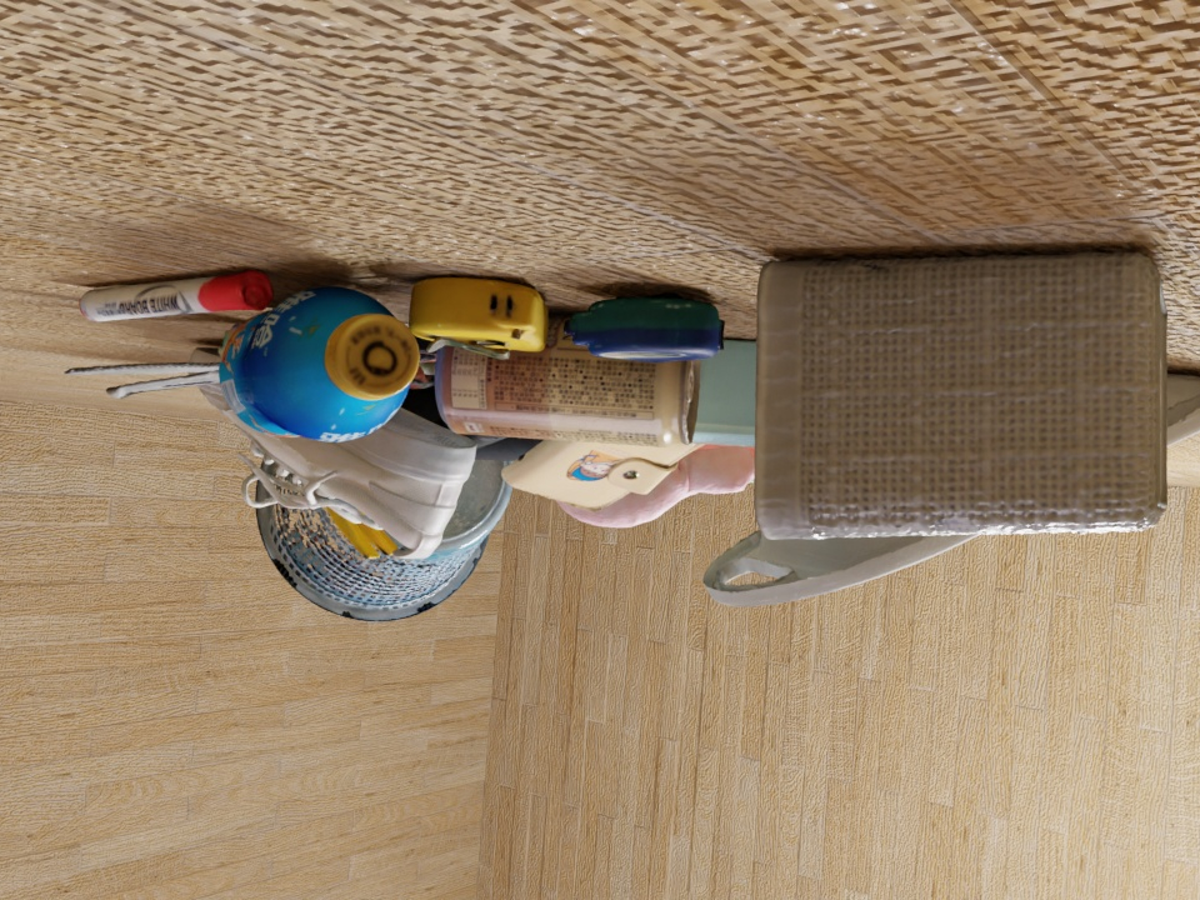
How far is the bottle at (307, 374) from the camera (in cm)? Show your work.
Opposite edges: (220, 366), (418, 366)
Real size ≈ 8.5 cm
Apparent size = 418 - 220 = 198 px
Focal length ≈ 1150 px
Depth = focal length × real size / apparent size = 1150 × 8.5 / 198 = 49.4 cm
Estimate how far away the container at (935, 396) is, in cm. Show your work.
Opposite edges: (755, 391), (1166, 391)
Real size ≈ 13.2 cm
Apparent size = 1166 - 755 = 411 px
Depth = focal length × real size / apparent size = 1150 × 13.2 / 411 = 36.9 cm
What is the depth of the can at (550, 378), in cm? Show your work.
Opposite edges: (435, 375), (698, 390)
Real size ≈ 12.2 cm
Apparent size = √((698 - 435)² + (390 - 375)²) = 263 px
Depth = focal length × real size / apparent size = 1150 × 12.2 / 263 = 53.3 cm
